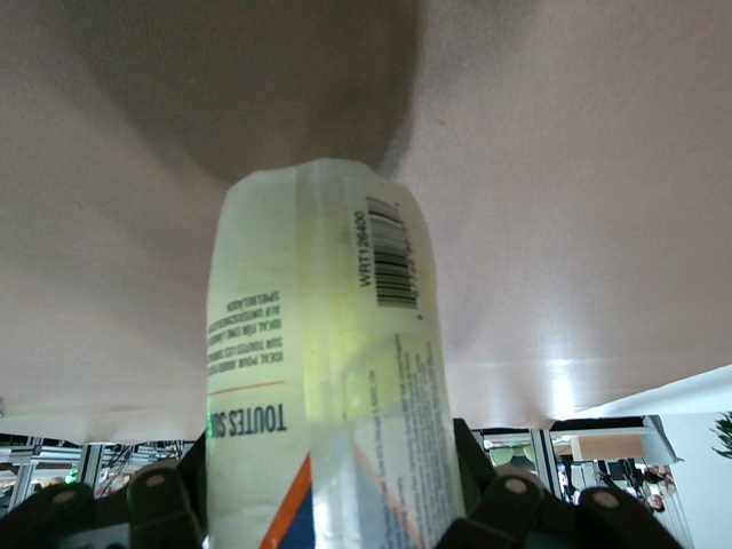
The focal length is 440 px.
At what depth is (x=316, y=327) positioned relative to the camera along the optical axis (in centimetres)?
11.0

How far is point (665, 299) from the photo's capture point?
0.305 m

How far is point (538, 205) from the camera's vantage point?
191 mm

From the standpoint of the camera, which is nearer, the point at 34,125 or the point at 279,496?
the point at 279,496

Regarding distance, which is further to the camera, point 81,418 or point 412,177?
point 81,418

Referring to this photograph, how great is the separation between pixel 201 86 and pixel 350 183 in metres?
0.051

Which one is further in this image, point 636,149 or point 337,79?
point 636,149

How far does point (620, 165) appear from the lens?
167 mm

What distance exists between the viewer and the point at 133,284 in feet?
0.817

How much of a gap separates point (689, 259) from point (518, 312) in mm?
109

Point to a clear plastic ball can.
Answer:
(326, 344)

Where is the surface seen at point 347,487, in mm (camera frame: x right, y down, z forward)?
(-5, 48, 101)

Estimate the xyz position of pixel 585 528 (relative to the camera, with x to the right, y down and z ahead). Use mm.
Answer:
(49, 56, 99)

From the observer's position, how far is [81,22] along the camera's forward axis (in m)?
0.108

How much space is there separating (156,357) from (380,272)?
1.136ft

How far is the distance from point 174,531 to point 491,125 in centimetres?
14.0

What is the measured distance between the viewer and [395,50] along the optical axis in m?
0.118

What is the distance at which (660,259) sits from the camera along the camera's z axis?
9.65 inches
